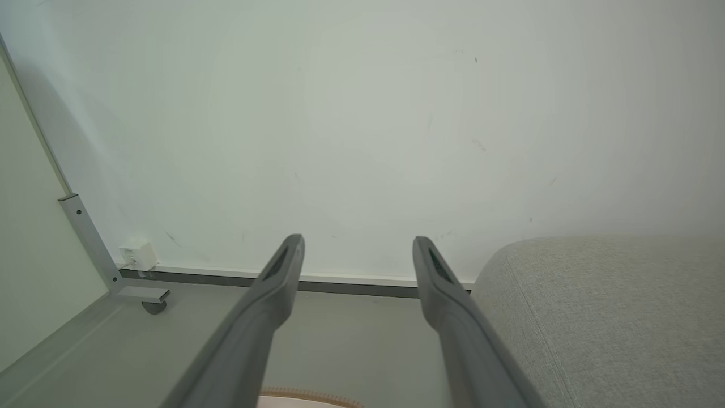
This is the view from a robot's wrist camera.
The point at (x=537, y=319) is it farther from camera than the point at (x=366, y=250)?
no
does the camera sit more than 140 cm from the point at (x=171, y=275)
no
Judging from the image, how far is the point at (x=255, y=150) from the point at (x=392, y=283) in centimeters? No need to be exact.
about 52 cm
what depth is the point at (x=392, y=283) at
In centimeters, please. No need to be exact.
about 80 cm
Report the depth value at the point at (x=68, y=198). In centimeters, please. No need to be exact.
about 72 cm
Need depth of the point at (x=609, y=154) from the camera. In centimeters, please. No need to be exact.
about 54 cm
